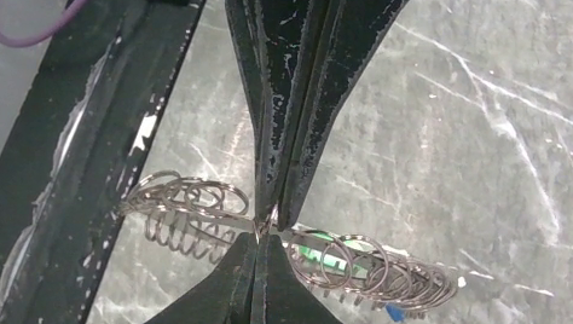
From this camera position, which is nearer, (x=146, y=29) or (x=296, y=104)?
(x=296, y=104)

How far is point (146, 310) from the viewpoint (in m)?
0.38

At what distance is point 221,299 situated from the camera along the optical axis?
3.74 inches

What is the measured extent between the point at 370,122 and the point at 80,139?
9.21 inches

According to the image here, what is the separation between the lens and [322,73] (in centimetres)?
13.2

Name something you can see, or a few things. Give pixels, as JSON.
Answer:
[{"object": "blue tag", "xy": [392, 312]}, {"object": "green tag", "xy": [317, 254]}]

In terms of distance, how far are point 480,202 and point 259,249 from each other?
0.29 meters

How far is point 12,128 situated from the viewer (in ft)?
1.42

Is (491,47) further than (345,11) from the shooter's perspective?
Yes

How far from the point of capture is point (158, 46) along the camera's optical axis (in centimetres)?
44.7

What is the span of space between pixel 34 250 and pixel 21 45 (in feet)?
0.55

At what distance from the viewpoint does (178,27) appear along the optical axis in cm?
45.1

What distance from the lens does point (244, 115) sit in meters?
0.42

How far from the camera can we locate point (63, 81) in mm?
442

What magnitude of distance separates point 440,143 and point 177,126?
8.16 inches

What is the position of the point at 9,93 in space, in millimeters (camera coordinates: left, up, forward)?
(237, 58, 445)

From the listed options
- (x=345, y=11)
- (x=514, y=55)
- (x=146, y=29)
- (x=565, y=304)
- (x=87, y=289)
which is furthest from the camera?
(x=146, y=29)

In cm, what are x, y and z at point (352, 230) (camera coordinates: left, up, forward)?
(-4.8, -5.0, 38.6)
